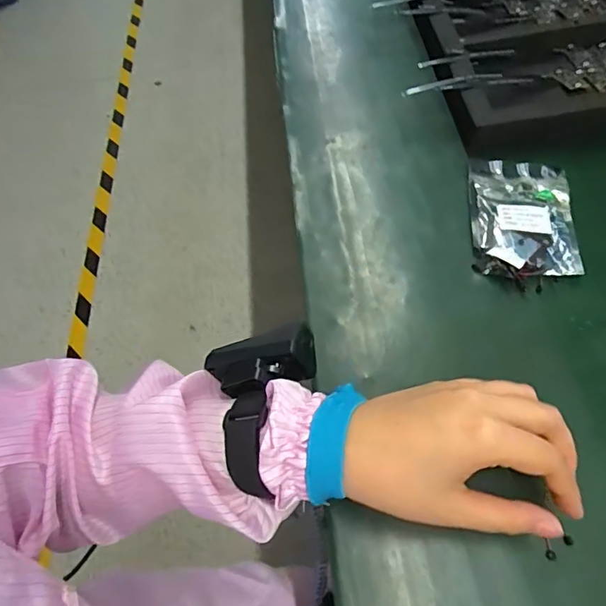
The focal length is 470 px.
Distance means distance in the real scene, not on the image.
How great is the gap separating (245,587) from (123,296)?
3.086 feet

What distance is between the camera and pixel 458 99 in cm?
44.4

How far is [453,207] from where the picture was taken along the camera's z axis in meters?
0.413

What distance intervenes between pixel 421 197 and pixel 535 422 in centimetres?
23.5

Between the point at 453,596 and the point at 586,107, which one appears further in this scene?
the point at 586,107

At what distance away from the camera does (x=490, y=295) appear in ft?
1.218

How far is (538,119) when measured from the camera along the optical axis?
0.429m

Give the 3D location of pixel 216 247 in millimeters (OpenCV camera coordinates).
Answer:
(-247, -161, 1347)

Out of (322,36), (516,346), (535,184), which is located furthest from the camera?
(322,36)

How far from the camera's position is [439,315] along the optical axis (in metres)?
0.364

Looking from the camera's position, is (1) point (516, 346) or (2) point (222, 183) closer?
(1) point (516, 346)

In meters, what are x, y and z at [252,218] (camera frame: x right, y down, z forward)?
(-0.167, -0.278, 1.539)

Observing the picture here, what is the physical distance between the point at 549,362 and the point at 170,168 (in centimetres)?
142.2

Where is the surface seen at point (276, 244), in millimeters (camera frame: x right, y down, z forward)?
(-76, -171, 1367)

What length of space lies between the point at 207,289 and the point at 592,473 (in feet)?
3.464

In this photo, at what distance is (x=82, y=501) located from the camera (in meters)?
0.311

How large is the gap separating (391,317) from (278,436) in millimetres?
148

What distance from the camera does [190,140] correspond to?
1608mm

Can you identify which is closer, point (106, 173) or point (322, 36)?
point (322, 36)

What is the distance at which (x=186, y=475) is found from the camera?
265 millimetres

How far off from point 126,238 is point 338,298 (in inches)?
44.93

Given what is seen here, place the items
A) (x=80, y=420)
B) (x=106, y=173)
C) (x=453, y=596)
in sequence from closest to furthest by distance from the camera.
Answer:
1. (x=453, y=596)
2. (x=80, y=420)
3. (x=106, y=173)

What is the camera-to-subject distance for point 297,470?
0.251 metres
